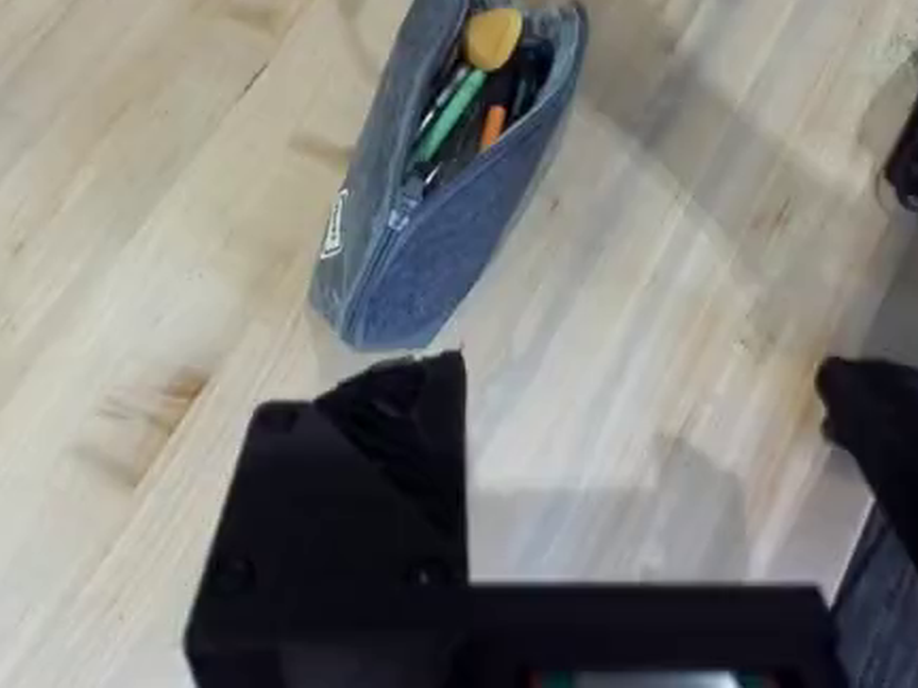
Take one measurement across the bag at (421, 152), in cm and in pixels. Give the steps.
Real size ≈ 9.3 cm
Endpoints: (365, 125), (522, 201)
Apparent size = sqrt((522 - 365)^2 + (201 - 125)^2) = 174 px
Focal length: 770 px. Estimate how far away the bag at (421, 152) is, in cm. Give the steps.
Depth = focal length * real size / apparent size = 770 * 9.3 / 174 = 41.2 cm
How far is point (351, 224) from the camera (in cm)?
40.1
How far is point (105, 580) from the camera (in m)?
0.411
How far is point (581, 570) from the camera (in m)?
0.417
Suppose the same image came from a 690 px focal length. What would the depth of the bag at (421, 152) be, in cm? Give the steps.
Depth = focal length * real size / apparent size = 690 * 9.3 / 174 = 36.9 cm
